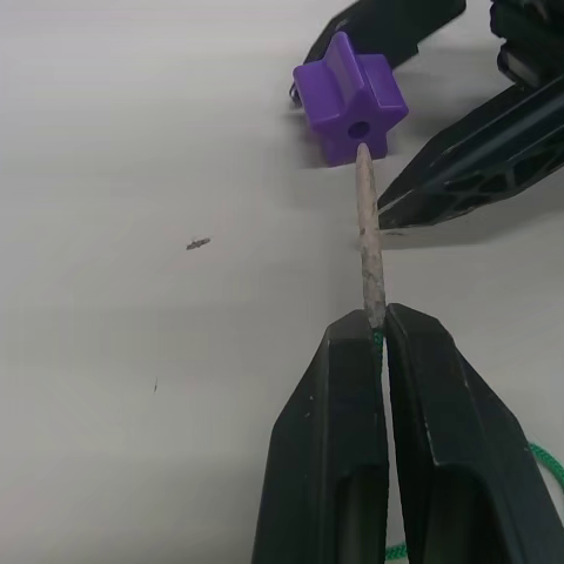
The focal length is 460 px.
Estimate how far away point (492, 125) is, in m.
0.114
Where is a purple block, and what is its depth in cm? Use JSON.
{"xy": [350, 94], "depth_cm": 13.8}
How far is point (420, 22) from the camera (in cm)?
15.5
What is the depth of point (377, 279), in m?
0.099
